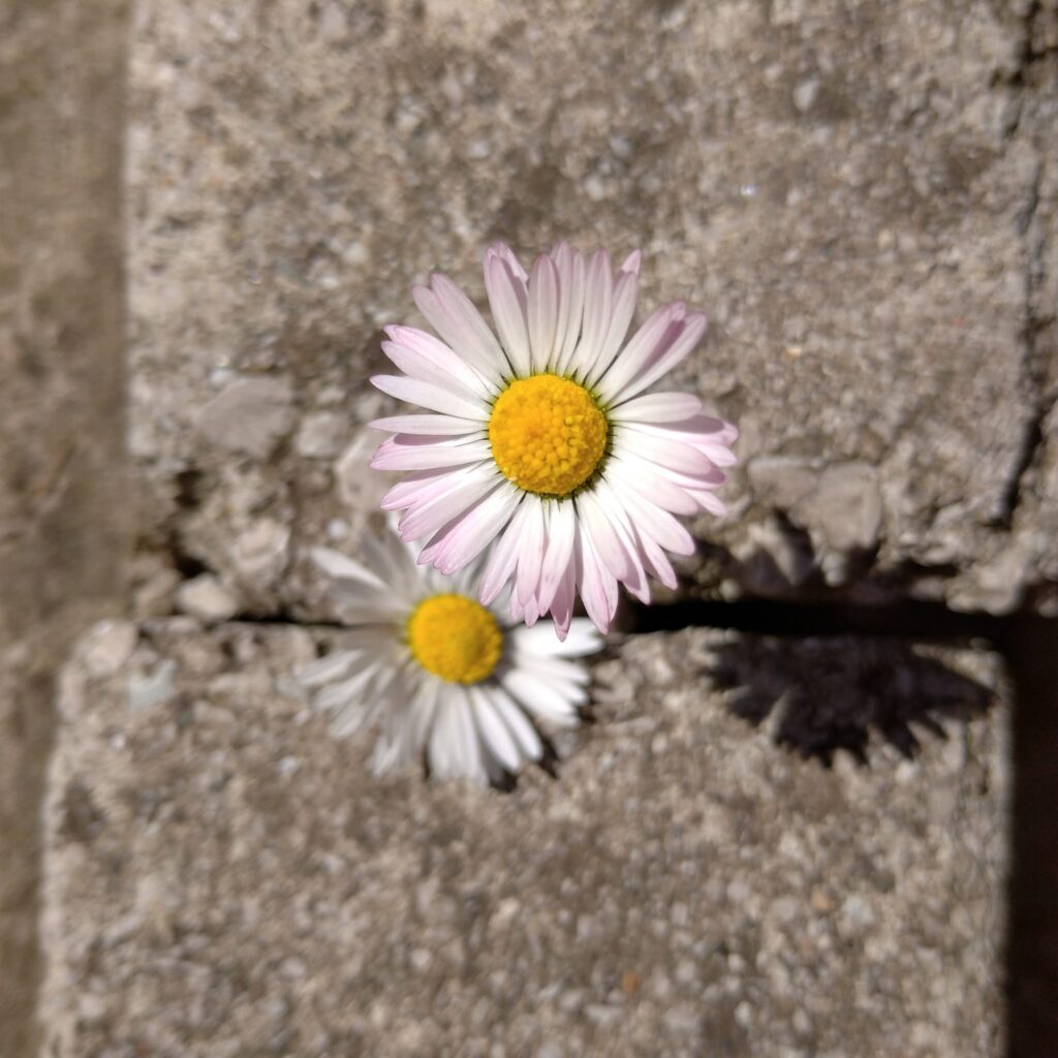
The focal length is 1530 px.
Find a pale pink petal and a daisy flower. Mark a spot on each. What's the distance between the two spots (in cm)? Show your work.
Pale pink petal: pixel (568, 304), depth: about 9.7 cm
Daisy flower: pixel (549, 434), depth: about 9.8 cm
Offset across the image: about 0.8 cm
Depth offset = 9.8 - 9.7 = 0.1 cm
Total distance = sqrt(offset across the image^2 + depth offset^2) = sqrt(0.8^2 + 0.1^2) = 0.8 cm
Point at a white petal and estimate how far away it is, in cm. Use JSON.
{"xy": [593, 313], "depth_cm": 9.7}
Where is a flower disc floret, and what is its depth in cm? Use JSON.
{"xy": [547, 434], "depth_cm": 9.8}
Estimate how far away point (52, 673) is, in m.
0.131
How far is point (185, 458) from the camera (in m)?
0.124
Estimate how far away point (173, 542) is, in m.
0.127
